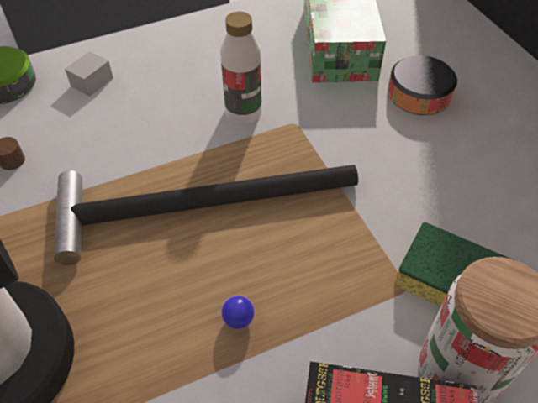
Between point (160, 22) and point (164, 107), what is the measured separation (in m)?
0.189

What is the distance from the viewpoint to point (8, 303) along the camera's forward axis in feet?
1.574

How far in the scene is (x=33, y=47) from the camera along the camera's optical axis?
1.878m

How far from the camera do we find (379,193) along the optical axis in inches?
26.36

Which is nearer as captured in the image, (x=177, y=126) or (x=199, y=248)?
(x=199, y=248)

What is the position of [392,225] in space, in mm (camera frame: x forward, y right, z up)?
(641, 137, -26)

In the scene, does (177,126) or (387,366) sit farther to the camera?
(177,126)

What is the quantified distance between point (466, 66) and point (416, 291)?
0.382 m

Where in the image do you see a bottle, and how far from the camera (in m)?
(241, 70), 0.674 m

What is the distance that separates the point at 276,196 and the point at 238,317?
0.165 metres

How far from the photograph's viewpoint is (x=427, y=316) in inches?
22.56

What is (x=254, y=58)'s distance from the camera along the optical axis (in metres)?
0.670

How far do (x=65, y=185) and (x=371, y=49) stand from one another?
1.355 ft

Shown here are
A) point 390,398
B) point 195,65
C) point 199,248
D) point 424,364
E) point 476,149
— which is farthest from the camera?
point 195,65

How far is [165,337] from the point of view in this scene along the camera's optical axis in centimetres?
56.0

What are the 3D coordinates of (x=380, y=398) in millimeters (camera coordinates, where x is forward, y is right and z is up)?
(447, 86, -152)

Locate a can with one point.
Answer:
(422,85)

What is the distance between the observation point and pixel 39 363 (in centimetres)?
50.8

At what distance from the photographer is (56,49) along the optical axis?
83.8 cm
